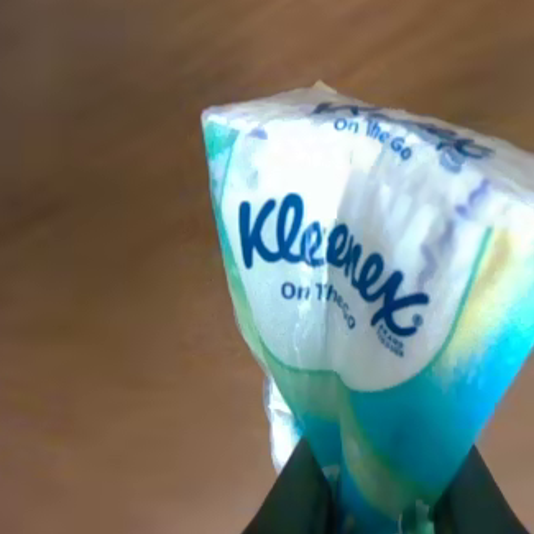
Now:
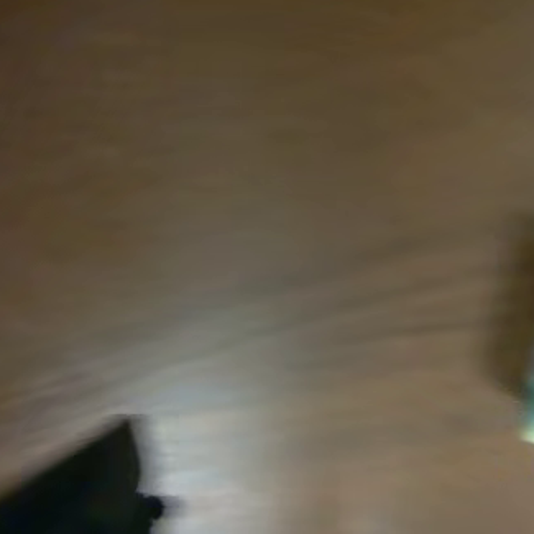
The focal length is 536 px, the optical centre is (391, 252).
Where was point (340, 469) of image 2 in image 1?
out of view
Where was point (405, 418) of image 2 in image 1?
out of view
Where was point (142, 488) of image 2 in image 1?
on the gripper
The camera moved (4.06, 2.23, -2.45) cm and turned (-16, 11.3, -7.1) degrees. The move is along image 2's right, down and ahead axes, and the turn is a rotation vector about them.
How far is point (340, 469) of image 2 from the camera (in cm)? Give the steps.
Same point in image 1: out of view, so can't triangulate
Depth by eye ~ 25.8 cm
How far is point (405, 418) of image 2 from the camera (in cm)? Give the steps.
Same point in image 1: out of view, so can't triangulate
Depth by eye ~ 24.3 cm
